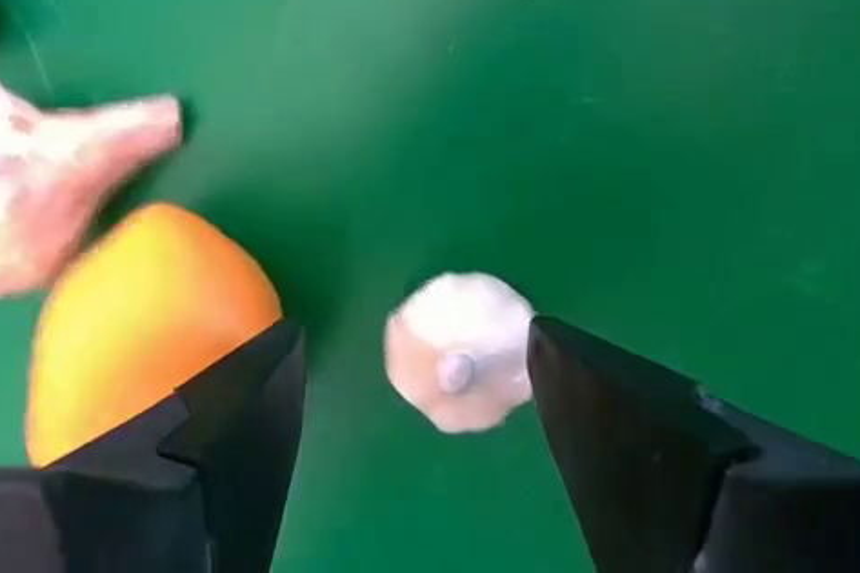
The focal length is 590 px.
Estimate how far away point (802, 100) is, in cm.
12.2
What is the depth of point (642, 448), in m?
0.071
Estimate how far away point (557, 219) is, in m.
0.137
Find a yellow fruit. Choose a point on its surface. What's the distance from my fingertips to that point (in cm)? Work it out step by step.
Where the fingertips would meet: at (419, 355), depth ≈ 11.0 cm
Yellow fruit: at (164, 299), depth ≈ 11.1 cm
Forward = object depth − fingertip depth = 11.1 − 11.0 = 0.1 cm
Right of the fingertips ≈ -4.8 cm
Down from the fingertips ≈ -1.0 cm
Distance = √(forward² + right² + down²) = √(0.1² + (-4.8)² + (-1.0)²) = 4.9 cm
